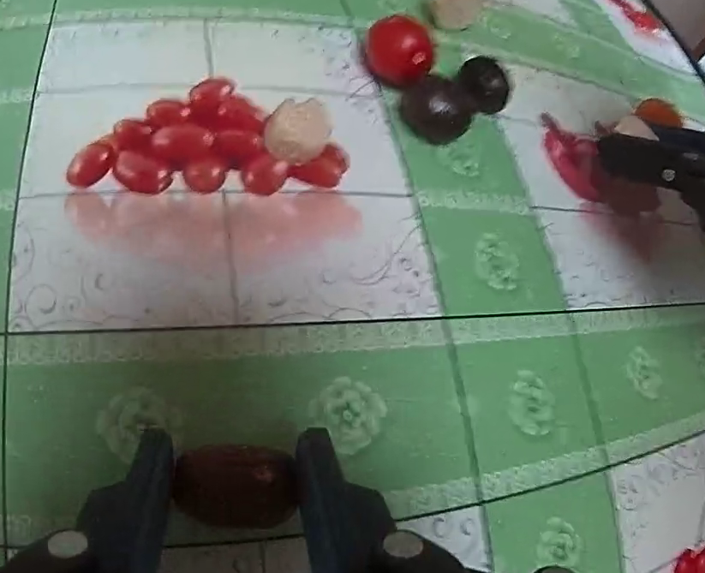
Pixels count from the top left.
Is the camera closer to the spot at (455, 324) than to the spot at (496, 178)? Answer yes or no.
=> yes
How much distance lies between the spot at (226, 406) and the spot at (425, 38), point to point (millimeters)?
=> 158 millimeters
distance from camera to the spot at (439, 423) (millimeters)?
=> 155 millimeters
Verify: the spot at (618, 513) has smaller depth from the camera than the spot at (226, 406). Answer yes or no.
=> no
the depth at the spot at (425, 38) (millimeters)?
=> 195 millimeters
